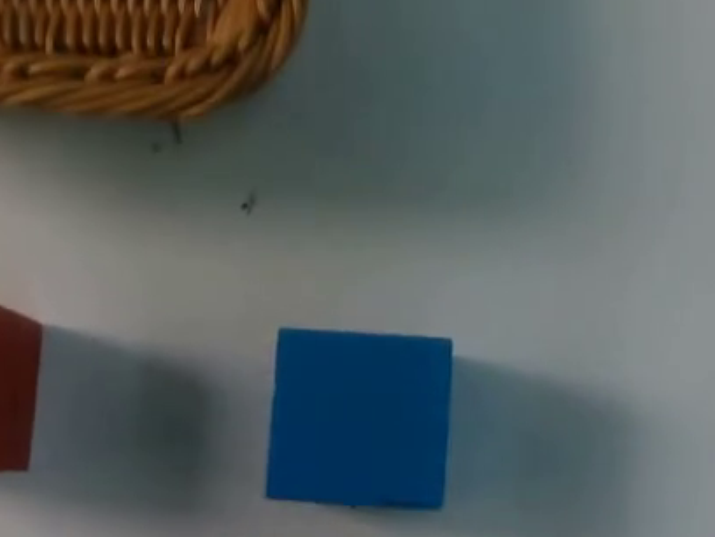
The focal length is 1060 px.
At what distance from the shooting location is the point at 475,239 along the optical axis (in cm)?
36.4

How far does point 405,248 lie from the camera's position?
36.4 cm

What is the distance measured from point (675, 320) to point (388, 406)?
11.4cm

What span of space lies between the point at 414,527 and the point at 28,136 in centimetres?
18.7

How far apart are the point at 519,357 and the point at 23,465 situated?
0.17m

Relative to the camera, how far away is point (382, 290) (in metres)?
0.36

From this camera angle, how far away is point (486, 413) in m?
0.35

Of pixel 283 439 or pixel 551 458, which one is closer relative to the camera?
pixel 283 439

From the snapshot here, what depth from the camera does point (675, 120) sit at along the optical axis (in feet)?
1.22

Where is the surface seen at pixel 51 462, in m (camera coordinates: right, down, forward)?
(-0.101, 0.064, 0.348)

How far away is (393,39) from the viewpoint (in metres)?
0.38

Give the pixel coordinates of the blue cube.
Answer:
(360, 416)

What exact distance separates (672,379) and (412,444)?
0.10 meters

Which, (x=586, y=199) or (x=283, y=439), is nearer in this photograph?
(x=283, y=439)

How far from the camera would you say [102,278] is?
14.20 inches

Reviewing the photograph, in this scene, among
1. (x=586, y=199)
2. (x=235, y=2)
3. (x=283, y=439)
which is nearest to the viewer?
(x=283, y=439)

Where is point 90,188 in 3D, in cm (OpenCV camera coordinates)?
(-9.2, -2.7, 36.7)

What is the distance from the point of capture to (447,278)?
1.186 ft
